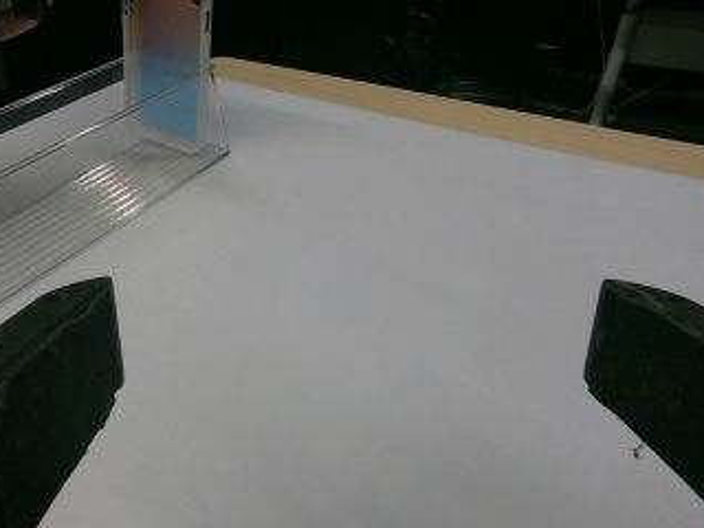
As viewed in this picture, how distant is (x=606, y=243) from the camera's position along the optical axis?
293 millimetres

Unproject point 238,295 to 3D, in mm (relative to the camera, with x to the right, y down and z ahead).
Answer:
(-66, 18, 273)

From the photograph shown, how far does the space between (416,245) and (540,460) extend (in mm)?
140

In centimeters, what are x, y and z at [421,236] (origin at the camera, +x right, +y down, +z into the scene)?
(4.2, -1.7, 30.4)

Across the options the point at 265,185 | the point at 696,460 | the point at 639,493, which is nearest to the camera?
the point at 696,460

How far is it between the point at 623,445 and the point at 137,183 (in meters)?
0.352

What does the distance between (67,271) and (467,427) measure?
25.6 cm

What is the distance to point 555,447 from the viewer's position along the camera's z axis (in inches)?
7.93

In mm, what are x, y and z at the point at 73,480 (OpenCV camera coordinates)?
(-120, 93, 194)

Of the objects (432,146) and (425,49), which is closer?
(432,146)

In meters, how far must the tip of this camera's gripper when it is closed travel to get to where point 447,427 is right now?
0.123

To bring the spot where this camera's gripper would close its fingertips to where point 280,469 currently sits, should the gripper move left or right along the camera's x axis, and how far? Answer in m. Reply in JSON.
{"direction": "left", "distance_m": 0.029}

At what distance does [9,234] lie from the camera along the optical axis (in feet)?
1.068

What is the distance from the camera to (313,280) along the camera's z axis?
0.279 metres

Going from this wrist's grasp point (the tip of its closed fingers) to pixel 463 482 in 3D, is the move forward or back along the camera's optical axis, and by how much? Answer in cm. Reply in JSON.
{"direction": "forward", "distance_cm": 8.0}

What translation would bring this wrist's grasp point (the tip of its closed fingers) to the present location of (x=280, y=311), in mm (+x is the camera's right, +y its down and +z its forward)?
(-38, 20, 150)

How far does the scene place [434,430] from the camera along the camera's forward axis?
0.208m

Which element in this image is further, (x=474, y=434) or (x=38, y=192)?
(x=38, y=192)

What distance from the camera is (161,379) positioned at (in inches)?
9.12

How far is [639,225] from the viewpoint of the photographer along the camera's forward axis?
0.992ft

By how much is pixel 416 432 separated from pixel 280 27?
1483 mm

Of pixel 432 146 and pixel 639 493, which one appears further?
pixel 432 146

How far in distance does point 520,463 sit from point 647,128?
1.795 m

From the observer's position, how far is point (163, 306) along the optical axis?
0.879 ft

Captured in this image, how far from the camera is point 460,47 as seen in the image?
73.67 inches

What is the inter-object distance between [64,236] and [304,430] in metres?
0.233

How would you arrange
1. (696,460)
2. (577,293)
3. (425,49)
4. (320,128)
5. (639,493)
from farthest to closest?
1. (425,49)
2. (320,128)
3. (577,293)
4. (639,493)
5. (696,460)
